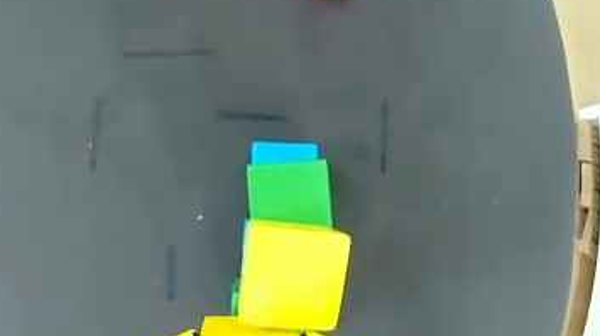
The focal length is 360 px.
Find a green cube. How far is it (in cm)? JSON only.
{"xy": [291, 193], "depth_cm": 13.1}
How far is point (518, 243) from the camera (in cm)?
19.8
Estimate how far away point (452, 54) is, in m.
0.194
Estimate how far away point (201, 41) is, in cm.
18.7
